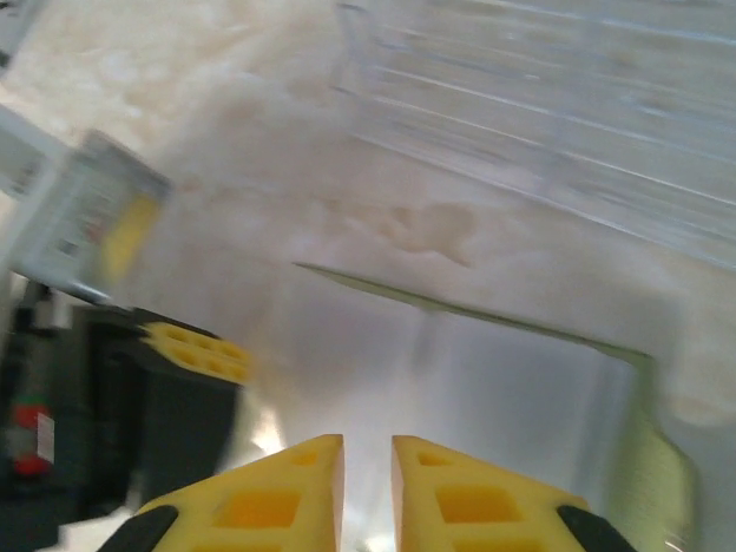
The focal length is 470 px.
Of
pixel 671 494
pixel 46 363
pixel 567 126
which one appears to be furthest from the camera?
pixel 567 126

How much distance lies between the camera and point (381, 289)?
0.689ft

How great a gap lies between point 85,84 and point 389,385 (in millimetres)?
310

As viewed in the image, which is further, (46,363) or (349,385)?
(349,385)

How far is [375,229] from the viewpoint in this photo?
21.9 cm

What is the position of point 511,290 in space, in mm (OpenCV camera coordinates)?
(59, 6, 191)

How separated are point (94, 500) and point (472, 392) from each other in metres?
0.139

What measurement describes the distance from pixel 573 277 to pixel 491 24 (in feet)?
0.438

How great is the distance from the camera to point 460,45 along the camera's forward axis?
0.755ft

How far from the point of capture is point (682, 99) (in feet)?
0.615

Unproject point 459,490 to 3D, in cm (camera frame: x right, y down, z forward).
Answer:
(1.4, 3.3, 7.0)

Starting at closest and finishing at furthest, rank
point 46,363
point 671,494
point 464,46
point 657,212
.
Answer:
point 46,363 < point 671,494 < point 657,212 < point 464,46

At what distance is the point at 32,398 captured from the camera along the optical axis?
11.8cm

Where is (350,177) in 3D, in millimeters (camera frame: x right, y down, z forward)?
(-8, -49, 231)

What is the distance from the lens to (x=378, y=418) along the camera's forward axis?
0.189 metres

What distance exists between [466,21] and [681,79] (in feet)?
0.333

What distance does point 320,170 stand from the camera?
239mm

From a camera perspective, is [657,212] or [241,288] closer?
[657,212]

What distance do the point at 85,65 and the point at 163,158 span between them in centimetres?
12.7

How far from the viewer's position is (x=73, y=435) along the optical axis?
0.387 feet

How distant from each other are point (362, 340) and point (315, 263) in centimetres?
4.6

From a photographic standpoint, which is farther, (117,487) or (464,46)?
(464,46)

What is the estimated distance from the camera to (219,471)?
0.169 meters
